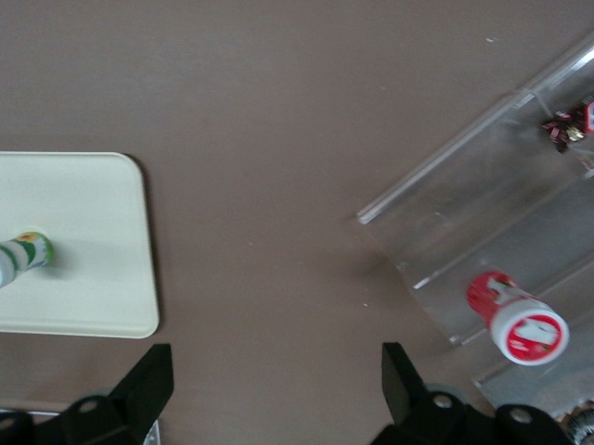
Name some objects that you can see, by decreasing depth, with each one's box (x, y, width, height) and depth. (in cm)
1. white tray: [0, 152, 159, 186]; 50.4 cm
2. green and white bottle: [0, 232, 53, 55]; 46.4 cm
3. clear plastic tray: [357, 34, 237, 371]; 43.3 cm
4. brown candy wrapper: [543, 95, 51, 58]; 37.0 cm
5. red and white bottle: [467, 272, 103, 93]; 29.4 cm

